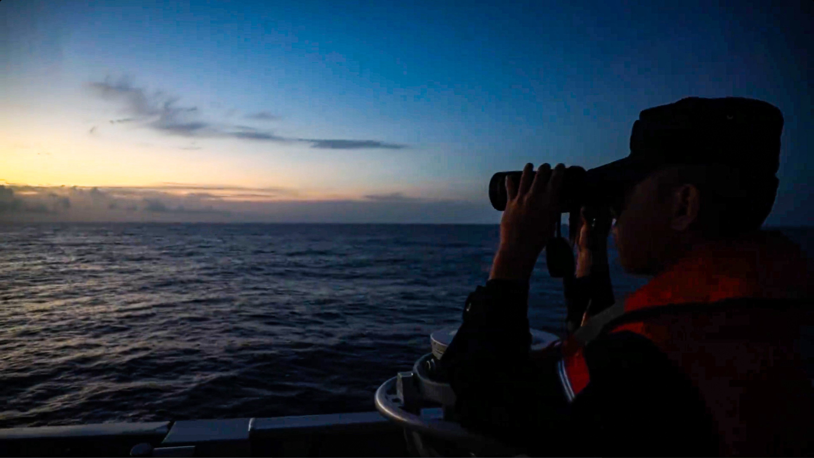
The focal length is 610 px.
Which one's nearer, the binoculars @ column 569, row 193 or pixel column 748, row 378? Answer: Pixel column 748, row 378
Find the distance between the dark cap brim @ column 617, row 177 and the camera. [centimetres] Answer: 94.6 cm
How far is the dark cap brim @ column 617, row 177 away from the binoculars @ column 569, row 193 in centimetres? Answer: 7.9 cm
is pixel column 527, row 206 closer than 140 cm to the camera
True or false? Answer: True
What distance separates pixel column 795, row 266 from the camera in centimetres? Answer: 80.0 cm
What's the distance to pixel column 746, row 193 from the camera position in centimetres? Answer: 85.2 cm
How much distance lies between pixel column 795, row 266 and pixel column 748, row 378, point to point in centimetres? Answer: 16.4 cm
